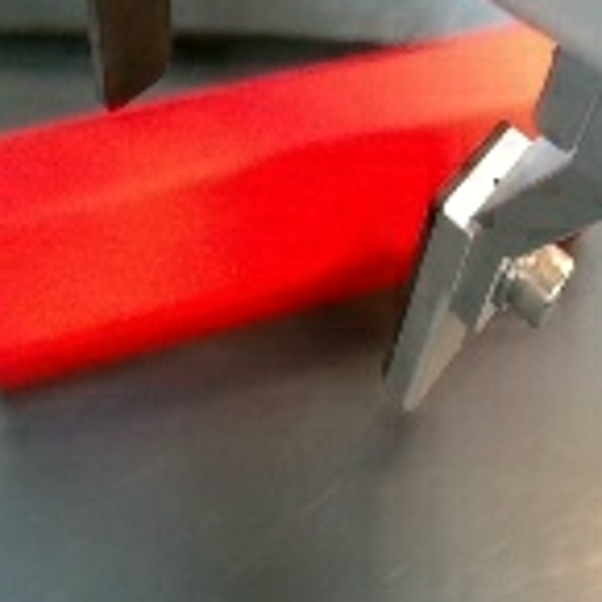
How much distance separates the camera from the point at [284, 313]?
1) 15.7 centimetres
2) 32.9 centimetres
1
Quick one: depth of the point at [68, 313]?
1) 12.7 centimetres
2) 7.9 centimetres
1
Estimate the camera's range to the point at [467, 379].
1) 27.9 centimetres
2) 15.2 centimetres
2
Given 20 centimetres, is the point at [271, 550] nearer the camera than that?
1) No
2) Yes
2
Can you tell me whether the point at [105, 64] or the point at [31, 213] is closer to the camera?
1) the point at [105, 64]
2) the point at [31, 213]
2
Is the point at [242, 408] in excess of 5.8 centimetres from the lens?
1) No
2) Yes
2
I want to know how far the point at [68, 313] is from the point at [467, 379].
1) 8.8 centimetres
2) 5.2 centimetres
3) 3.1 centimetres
1
